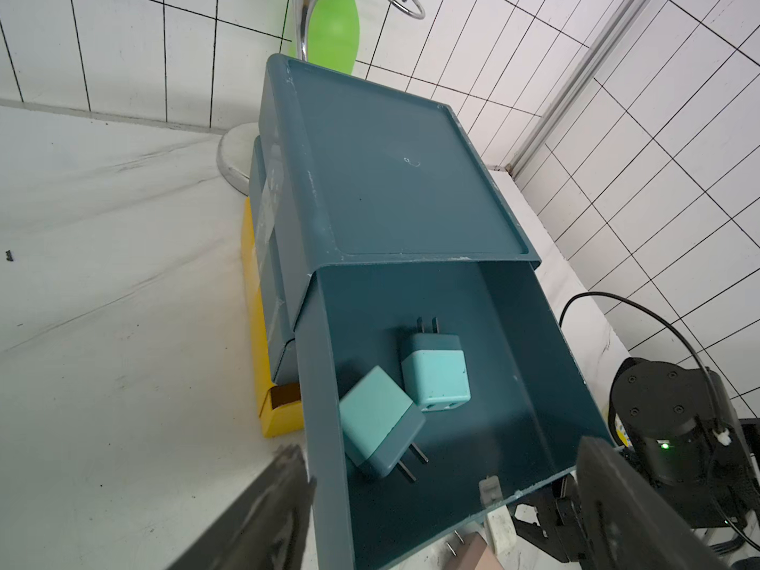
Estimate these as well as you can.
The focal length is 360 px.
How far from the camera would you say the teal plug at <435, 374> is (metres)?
0.235 m
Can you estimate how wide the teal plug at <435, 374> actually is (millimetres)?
44 mm
